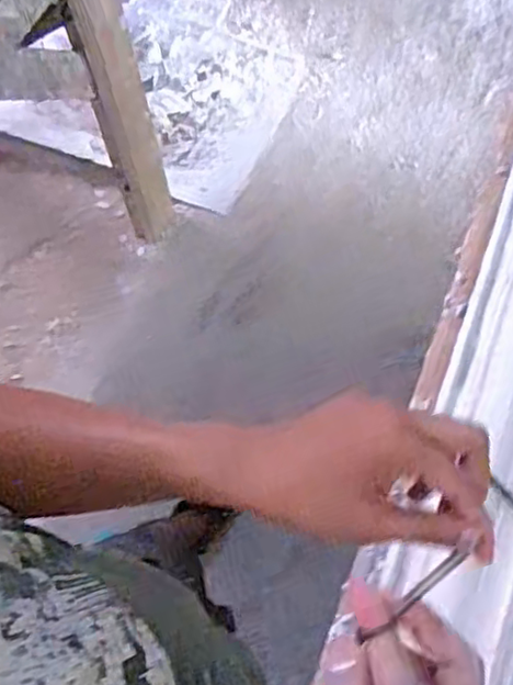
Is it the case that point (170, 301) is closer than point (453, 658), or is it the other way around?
point (453, 658)

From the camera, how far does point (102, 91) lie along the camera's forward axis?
139.3 cm

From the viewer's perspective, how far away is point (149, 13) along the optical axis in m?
2.188

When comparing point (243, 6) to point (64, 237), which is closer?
point (64, 237)

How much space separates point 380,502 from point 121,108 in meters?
1.244

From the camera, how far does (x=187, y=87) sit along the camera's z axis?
6.625ft

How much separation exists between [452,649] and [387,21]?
82.76 inches

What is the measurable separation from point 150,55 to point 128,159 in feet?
2.163

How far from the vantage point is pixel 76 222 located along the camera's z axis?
1.891 m

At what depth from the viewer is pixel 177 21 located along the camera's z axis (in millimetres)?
2163

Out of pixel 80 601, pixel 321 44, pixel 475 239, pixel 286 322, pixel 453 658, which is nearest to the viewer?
pixel 453 658

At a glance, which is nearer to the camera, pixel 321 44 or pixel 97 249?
pixel 97 249

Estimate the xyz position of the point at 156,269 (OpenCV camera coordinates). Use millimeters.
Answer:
(-249, -181, 1806)

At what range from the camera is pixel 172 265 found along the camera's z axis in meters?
1.801

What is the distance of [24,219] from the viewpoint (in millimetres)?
1899

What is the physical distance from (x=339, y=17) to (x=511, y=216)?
1.582 meters

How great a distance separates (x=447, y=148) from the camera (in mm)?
1897

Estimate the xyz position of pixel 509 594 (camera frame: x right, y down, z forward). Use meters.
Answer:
(0.216, 0.215, 0.602)

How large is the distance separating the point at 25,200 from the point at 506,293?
1484 mm

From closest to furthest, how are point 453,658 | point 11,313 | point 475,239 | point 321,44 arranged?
point 453,658
point 475,239
point 11,313
point 321,44

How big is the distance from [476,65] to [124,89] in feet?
3.562

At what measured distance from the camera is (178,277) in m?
1.777

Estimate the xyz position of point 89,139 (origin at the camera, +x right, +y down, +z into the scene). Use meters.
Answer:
(-0.454, -0.550, 1.986)
